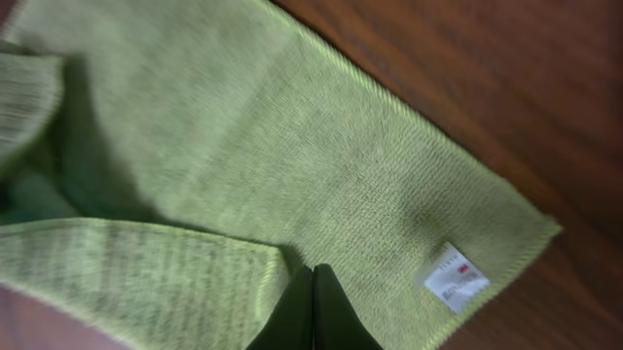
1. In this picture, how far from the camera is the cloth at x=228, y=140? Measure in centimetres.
~17 centimetres
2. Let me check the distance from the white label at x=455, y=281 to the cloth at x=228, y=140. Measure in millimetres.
~129 millimetres
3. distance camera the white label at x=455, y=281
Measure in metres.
~0.14 metres
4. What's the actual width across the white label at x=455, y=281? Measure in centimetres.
~2 centimetres
